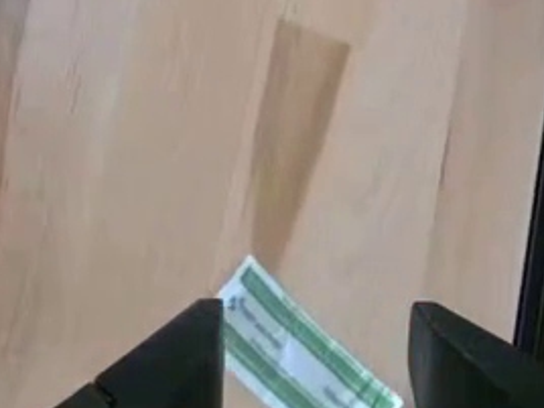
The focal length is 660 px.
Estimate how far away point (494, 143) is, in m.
0.280
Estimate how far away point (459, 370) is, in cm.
8.3
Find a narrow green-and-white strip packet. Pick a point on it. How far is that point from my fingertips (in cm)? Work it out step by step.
Where the fingertips would meet: pixel (317, 337), depth ≈ 11.0 cm
Narrow green-and-white strip packet: pixel (285, 358), depth ≈ 23.8 cm
Forward = object depth − fingertip depth = 23.8 − 11.0 = 12.8 cm
Right of the fingertips ≈ 0.0 cm
Down from the fingertips ≈ 3.0 cm
Distance = √(forward² + right² + down²) = √(12.8² + 0.0² + 3.0²) = 13.1 cm
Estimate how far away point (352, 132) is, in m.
0.252
